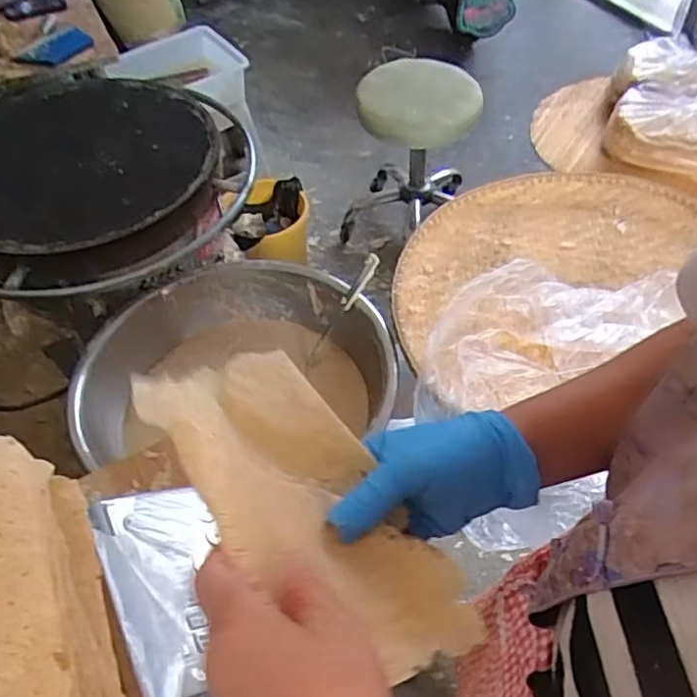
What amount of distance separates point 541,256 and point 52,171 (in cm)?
103.4

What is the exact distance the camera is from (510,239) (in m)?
1.38

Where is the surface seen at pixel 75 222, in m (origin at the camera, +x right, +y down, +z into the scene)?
(-0.540, -0.241, 1.320)

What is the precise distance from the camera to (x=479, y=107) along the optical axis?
5.470 ft

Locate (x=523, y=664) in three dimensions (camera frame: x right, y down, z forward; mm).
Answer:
(130, 233, 423)

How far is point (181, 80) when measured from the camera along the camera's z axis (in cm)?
199.3

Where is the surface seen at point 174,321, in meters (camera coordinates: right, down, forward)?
(-0.377, -0.050, 1.404)

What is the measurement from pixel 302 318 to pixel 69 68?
1.05 m

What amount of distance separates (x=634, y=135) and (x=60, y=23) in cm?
165.5

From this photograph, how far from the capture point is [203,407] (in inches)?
12.22

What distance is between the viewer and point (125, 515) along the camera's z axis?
1.871 ft

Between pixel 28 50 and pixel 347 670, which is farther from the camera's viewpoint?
pixel 28 50

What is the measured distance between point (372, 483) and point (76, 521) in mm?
267

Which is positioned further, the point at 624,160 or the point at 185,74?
the point at 185,74

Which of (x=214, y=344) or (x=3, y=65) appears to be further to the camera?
(x=3, y=65)

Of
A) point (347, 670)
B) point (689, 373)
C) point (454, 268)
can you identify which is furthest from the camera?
point (454, 268)

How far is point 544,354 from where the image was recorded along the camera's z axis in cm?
120.2

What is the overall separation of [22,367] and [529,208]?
1454 mm

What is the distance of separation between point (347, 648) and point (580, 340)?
1051 millimetres

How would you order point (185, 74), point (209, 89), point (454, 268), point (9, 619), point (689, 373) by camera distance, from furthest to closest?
point (185, 74)
point (209, 89)
point (454, 268)
point (9, 619)
point (689, 373)

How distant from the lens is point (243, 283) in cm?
143.4

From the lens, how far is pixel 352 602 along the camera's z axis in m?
0.31

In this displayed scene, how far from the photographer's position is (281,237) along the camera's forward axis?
1709mm
